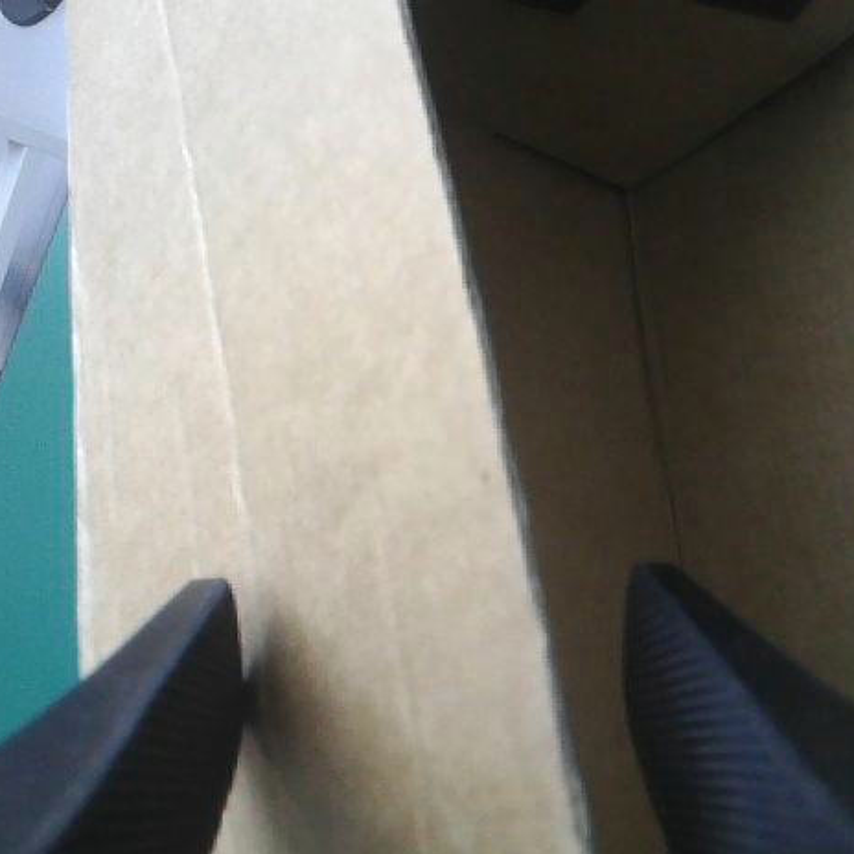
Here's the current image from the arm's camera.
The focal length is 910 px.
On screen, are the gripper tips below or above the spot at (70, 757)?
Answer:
above
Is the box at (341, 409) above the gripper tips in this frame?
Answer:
yes
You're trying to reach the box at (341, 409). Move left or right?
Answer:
left
